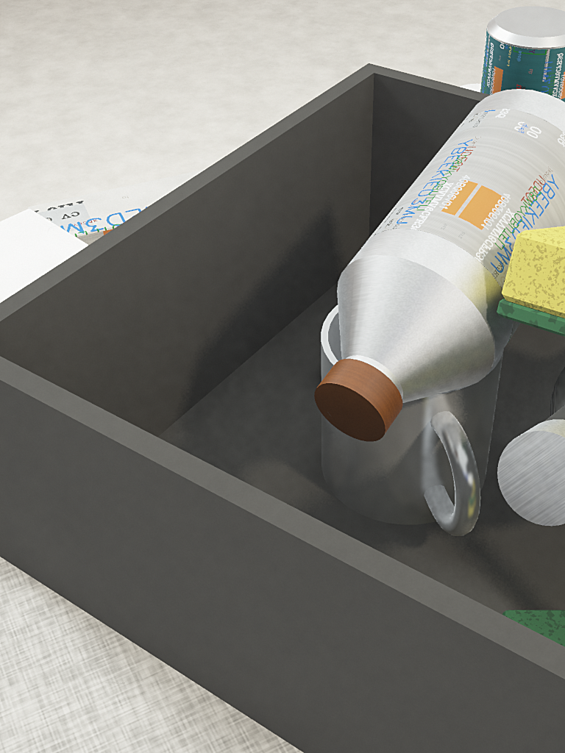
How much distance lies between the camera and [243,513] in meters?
0.320

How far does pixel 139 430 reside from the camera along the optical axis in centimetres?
34.7

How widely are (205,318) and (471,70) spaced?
2342 mm

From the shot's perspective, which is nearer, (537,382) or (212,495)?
(212,495)

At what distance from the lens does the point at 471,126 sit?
1.409ft

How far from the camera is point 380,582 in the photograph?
11.63 inches

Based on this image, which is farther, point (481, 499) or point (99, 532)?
point (481, 499)

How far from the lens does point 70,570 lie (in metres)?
0.423

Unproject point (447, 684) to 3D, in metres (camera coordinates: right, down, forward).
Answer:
(0.048, 0.090, 0.303)

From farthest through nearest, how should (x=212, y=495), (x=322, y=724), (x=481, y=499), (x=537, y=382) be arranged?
(x=537, y=382) → (x=481, y=499) → (x=322, y=724) → (x=212, y=495)

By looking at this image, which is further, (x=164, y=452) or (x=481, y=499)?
(x=481, y=499)

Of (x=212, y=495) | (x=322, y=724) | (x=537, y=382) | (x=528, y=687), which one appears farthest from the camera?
(x=537, y=382)

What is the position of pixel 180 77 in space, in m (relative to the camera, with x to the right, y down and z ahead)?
(-0.263, -0.771, 2.678)

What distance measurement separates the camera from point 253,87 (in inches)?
103.24

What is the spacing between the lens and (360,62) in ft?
8.930

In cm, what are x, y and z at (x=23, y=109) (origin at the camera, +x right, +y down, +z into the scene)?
(-63.6, -65.6, 255.7)

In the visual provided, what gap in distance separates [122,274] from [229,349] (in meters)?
0.107

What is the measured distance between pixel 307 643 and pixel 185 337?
0.202 meters

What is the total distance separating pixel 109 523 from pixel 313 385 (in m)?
0.188

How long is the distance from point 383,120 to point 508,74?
0.238 feet

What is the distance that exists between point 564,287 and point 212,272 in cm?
19.5

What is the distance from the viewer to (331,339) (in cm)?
46.2

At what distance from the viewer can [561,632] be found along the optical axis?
0.380 metres
